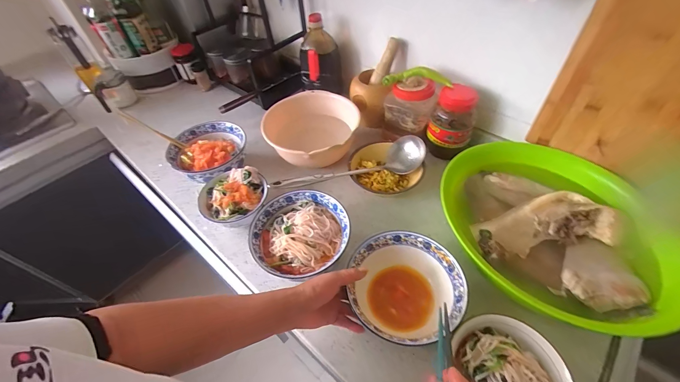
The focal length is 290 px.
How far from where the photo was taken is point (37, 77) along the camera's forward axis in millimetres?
995

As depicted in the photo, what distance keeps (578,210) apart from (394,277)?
0.33 m

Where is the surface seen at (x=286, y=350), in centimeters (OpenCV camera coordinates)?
(-19.7, 58.5, 107.8)

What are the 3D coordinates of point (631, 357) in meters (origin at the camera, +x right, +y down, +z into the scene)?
(0.427, 0.244, 0.430)

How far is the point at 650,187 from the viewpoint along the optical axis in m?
0.47

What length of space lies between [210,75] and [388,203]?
2.386 feet

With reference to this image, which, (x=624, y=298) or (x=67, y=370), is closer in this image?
(x=67, y=370)

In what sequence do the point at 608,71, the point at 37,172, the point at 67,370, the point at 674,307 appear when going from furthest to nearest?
the point at 37,172 → the point at 608,71 → the point at 674,307 → the point at 67,370

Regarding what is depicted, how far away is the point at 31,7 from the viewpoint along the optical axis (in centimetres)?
81.0

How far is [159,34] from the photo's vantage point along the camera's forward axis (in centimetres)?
86.7

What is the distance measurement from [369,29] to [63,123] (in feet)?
3.36

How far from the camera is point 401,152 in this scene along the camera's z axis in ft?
2.08

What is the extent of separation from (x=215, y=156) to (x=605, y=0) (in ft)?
2.31

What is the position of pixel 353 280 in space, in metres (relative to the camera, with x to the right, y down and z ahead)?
(0.020, 0.131, 0.432)

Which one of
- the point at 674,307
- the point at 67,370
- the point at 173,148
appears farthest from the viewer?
the point at 173,148

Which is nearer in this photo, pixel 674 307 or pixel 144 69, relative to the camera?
pixel 674 307

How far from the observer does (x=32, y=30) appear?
863 mm

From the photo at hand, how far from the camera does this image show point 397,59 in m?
0.71

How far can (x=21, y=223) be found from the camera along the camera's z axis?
83.0 centimetres

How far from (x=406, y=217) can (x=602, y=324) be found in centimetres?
33.3

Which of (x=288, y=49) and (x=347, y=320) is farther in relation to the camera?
(x=288, y=49)

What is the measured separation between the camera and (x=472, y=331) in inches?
16.26

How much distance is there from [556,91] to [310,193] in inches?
18.63
